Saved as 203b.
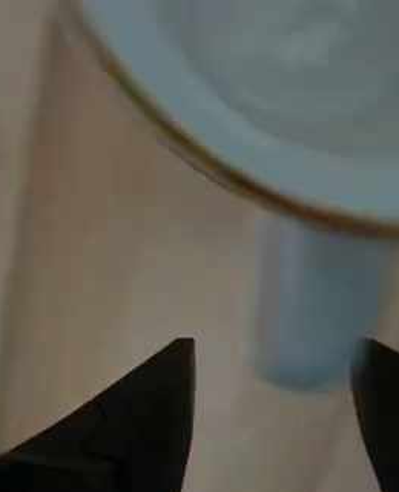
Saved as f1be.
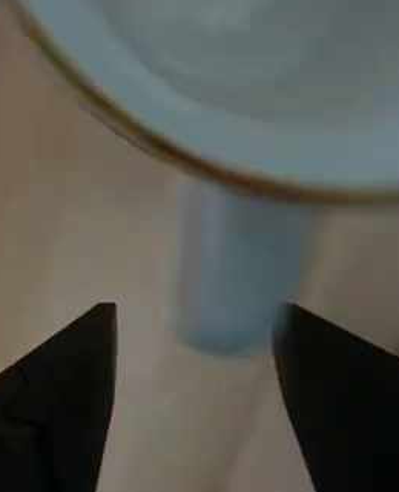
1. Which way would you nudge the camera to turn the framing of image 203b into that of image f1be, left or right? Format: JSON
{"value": "right"}
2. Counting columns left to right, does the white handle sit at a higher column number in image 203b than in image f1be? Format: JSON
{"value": "yes"}
